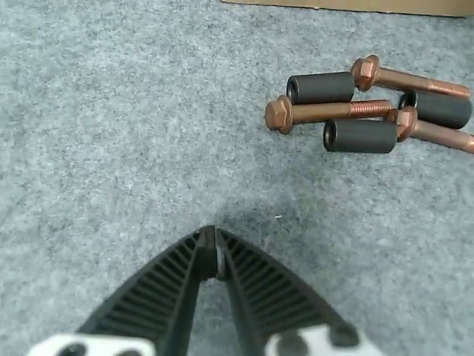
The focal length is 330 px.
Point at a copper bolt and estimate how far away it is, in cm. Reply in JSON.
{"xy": [282, 114], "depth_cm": 17.4}
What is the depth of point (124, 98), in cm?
18.6
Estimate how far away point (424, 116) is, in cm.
18.8
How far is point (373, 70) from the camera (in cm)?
19.1
